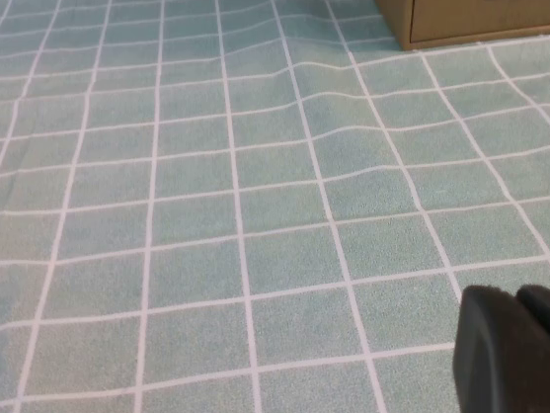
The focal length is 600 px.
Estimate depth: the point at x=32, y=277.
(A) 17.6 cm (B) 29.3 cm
(B) 29.3 cm
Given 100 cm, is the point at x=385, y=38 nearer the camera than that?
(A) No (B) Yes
(B) Yes
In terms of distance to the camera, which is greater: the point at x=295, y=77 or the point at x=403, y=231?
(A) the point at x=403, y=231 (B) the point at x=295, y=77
(B) the point at x=295, y=77
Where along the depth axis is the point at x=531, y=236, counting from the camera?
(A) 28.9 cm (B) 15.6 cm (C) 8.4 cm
(A) 28.9 cm
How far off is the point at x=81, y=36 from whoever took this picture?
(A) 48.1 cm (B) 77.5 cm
(A) 48.1 cm
